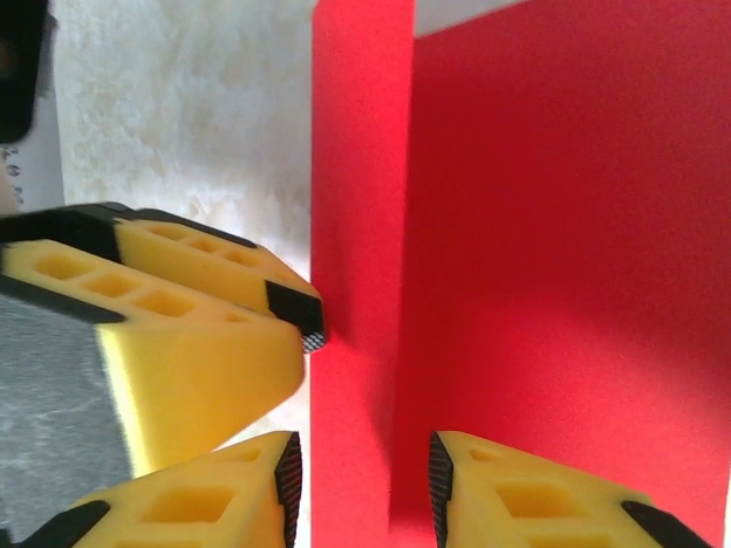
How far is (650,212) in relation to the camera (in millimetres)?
105

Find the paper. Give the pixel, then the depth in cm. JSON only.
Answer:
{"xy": [551, 252], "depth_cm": 12.2}

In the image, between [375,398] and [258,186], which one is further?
[258,186]

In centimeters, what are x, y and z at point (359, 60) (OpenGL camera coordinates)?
(-0.1, 4.6, -10.0)

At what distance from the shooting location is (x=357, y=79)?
10.1cm

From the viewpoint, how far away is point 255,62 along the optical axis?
0.218 meters

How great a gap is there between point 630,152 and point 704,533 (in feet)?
0.293

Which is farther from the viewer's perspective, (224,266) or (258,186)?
(258,186)

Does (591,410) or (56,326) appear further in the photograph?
(591,410)

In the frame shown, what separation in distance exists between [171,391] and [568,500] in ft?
0.227

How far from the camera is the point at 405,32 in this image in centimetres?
8.6

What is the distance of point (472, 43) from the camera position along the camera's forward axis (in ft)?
0.438

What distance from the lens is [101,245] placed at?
12.8cm

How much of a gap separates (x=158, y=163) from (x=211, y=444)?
0.278m

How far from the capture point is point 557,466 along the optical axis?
2.87 inches

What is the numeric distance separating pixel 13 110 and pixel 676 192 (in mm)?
165

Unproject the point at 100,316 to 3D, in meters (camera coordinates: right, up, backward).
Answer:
(-0.047, -0.008, -0.082)

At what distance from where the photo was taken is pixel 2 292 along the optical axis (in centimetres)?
8.0
